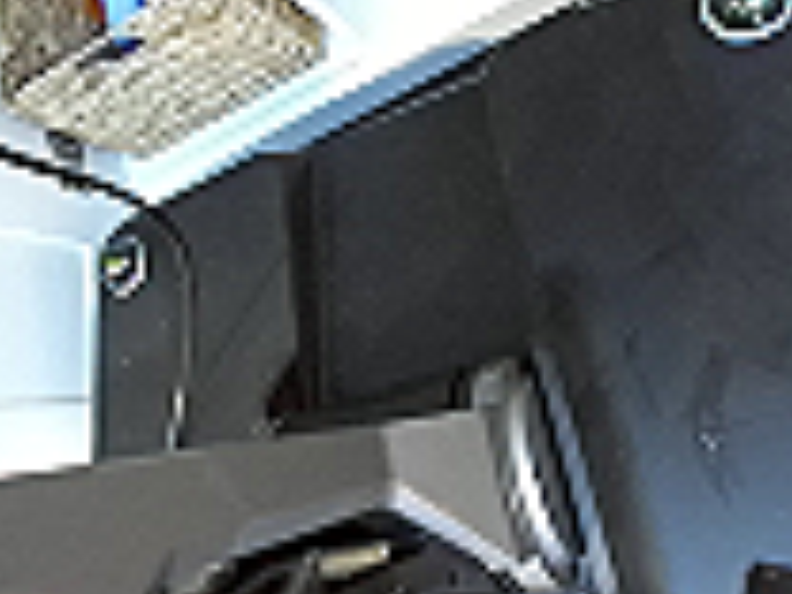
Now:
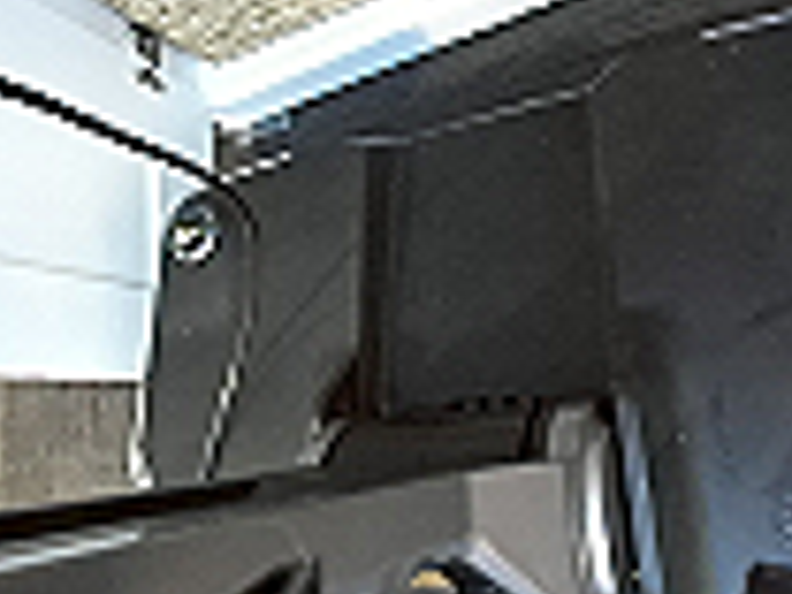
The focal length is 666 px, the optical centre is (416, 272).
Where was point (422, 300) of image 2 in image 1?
[353, 295]
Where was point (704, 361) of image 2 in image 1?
[613, 306]
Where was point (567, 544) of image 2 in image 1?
[497, 489]
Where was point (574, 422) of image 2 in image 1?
[497, 376]
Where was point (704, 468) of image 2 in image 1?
[626, 405]
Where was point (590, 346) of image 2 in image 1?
[512, 311]
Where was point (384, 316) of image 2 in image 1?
[319, 315]
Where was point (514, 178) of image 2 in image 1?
[425, 167]
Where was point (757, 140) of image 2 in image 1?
[635, 96]
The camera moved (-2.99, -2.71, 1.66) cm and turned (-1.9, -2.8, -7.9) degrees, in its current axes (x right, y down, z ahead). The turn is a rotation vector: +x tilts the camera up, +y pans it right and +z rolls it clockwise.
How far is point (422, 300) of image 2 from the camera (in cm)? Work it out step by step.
Same point in image 1: (353, 295)
Lens distortion: small
With the camera's turn undone = (353, 295) rotated by (1.9, 2.8, 7.9) degrees = (385, 266)
Shift in x = 385 − 422 = -37 px
Pixels from centre = 385 − 416 = -31 px
Depth = (focal length × move right − pixels from centre × move ahead) / shift = (666 × (-2.99) − (-31) × 1.66) / (-37) = (-1991.34 − (-51.46)) / (-37) = -1939.88 / (-37) = 52.4 cm
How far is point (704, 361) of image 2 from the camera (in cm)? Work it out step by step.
Same point in image 1: (613, 306)
Lens distortion: small
With the camera's turn undone = (613, 306) rotated by (1.9, 2.8, 7.9) degrees = (643, 314)
Shift in x = 643 − 704 = -61 px
Pixels from centre = 643 − 416 = 227 px
Depth = (focal length × move right − pixels from centre × move ahead) / shift = (666 × (-2.99) − 227 × 1.66) / (-61) = (-1991.34 − 376.82) / (-61) = -2368.16 / (-61) = 38.8 cm
